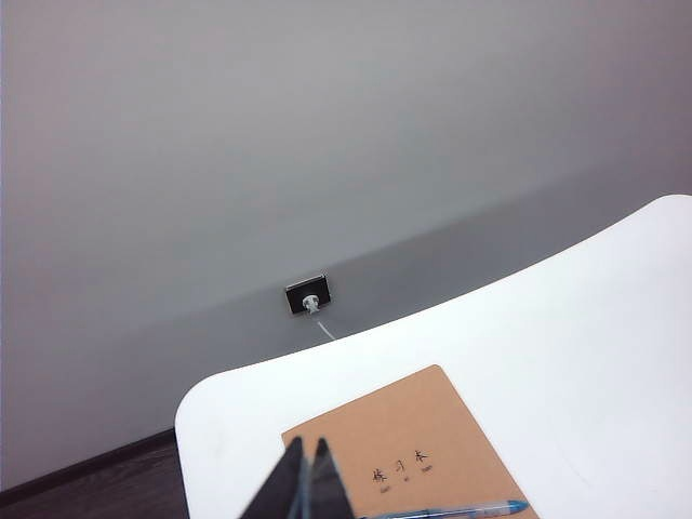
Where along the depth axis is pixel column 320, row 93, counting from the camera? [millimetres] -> Depth: 726 millimetres.
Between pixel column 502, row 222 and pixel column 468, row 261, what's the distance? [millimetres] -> Straight line: 118 millimetres.
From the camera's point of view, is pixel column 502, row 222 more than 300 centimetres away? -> No.
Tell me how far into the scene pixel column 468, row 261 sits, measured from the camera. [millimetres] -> I'd say 1139 millimetres.
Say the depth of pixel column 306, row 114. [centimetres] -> About 74.1 centimetres.
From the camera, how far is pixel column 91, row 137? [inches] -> It's roughly 25.7 inches from the lens.
